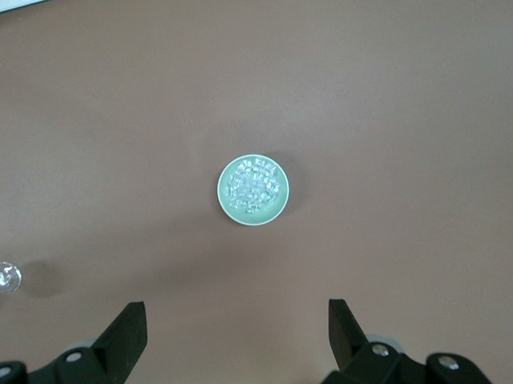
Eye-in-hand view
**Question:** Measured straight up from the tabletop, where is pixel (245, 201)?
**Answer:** It's 2.5 cm up.

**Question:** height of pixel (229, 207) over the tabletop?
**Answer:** Its height is 3.1 cm.

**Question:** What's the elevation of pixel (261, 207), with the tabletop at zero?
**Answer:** Its height is 2.5 cm.

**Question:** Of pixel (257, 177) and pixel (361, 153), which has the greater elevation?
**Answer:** It's pixel (257, 177).

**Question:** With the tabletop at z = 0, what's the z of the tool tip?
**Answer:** The tips are 47.4 cm up.

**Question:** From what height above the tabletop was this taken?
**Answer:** The camera is at 62.9 cm.

